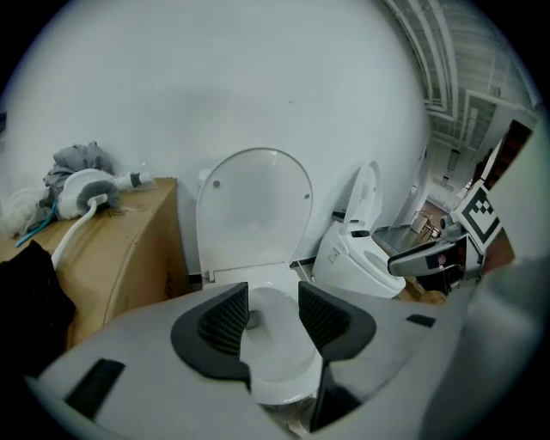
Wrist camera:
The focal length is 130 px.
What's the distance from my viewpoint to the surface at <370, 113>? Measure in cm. 60.7 cm
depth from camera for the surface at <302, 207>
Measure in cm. 43.3 cm
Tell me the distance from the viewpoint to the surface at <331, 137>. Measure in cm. 59.8 cm
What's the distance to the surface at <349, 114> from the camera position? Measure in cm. 56.1 cm
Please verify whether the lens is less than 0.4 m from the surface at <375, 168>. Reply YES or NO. NO
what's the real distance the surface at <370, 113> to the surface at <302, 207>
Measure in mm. 888 mm
